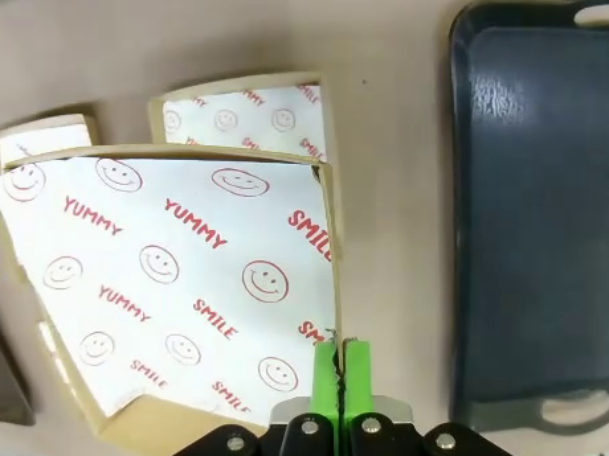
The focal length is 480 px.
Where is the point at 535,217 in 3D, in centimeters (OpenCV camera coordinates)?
(18.7, -0.9, 35.9)

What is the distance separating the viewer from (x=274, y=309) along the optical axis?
152 millimetres

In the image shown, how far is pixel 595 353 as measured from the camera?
40.5 centimetres

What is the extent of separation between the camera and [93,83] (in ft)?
1.172

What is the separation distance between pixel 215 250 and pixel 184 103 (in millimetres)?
243

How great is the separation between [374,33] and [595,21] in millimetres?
173

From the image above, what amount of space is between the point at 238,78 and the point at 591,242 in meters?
0.319

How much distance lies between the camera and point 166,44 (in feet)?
1.118

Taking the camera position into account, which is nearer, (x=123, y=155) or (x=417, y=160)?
(x=123, y=155)

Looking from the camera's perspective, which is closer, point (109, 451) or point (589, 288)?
point (589, 288)

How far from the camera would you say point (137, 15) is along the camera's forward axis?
33.3 cm

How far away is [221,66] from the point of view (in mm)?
345

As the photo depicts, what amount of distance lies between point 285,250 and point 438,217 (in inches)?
10.20

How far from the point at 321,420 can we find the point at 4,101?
416 mm

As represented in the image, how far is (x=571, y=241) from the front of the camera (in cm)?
36.3

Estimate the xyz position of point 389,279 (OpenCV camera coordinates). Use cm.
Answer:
(7.2, 4.3, 39.9)

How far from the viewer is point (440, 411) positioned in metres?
0.452

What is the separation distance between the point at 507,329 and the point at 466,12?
27.5 cm

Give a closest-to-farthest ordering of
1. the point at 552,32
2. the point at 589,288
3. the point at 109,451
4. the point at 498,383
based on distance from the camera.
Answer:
the point at 552,32, the point at 589,288, the point at 498,383, the point at 109,451

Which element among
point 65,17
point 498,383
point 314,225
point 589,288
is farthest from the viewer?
point 498,383

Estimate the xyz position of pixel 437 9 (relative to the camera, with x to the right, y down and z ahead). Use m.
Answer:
(0.094, -0.158, 0.313)

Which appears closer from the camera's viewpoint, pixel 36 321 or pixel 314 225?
pixel 314 225

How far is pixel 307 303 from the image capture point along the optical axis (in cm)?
14.7
